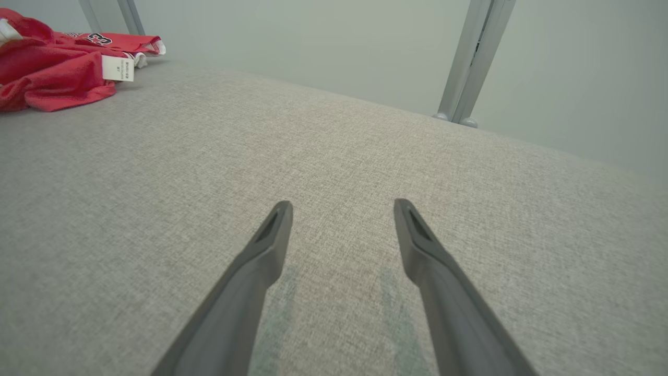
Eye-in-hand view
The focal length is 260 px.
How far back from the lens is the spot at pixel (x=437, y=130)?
~25.2 centimeters

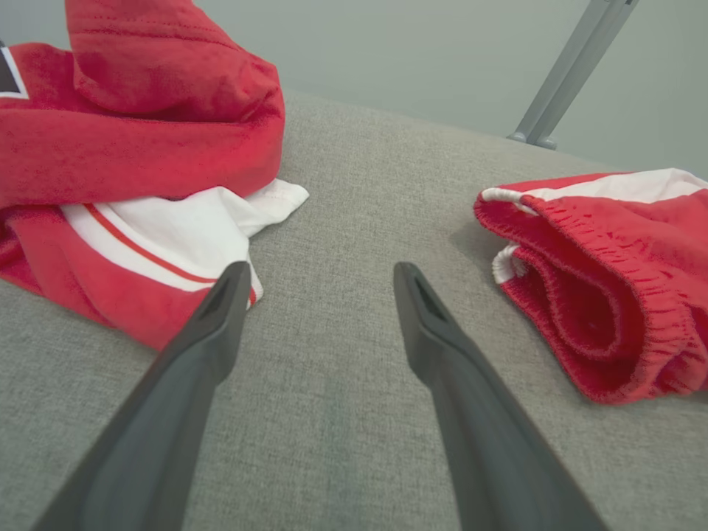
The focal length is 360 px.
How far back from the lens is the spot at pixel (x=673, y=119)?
~71.9 centimeters

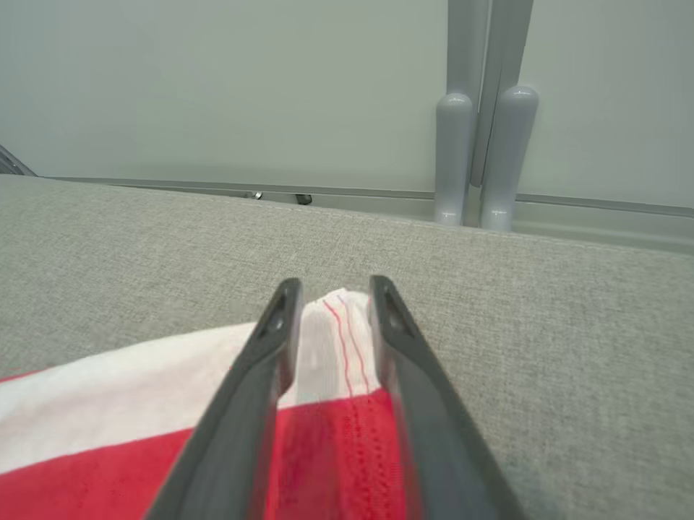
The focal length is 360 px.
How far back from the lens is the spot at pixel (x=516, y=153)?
~42.5 centimeters

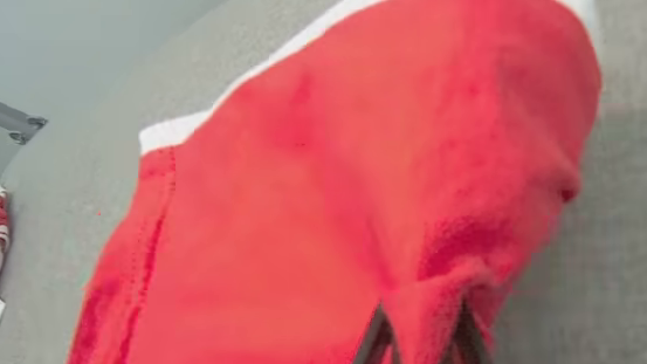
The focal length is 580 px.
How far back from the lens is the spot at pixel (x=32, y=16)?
~83.5 centimeters

